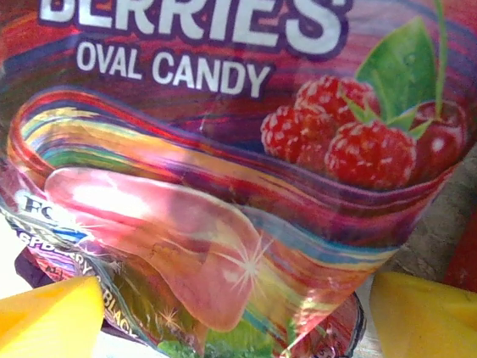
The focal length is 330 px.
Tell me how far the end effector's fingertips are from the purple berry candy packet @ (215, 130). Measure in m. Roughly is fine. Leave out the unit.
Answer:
0.06
